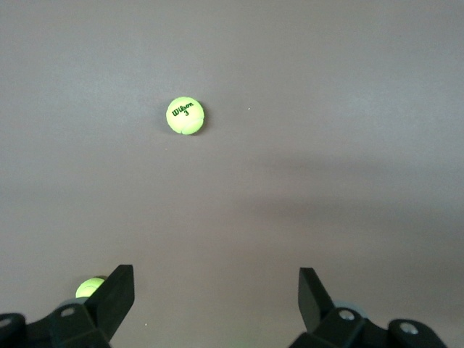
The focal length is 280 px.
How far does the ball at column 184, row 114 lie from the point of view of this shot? 50 cm
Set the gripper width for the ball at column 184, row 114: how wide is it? 7 cm
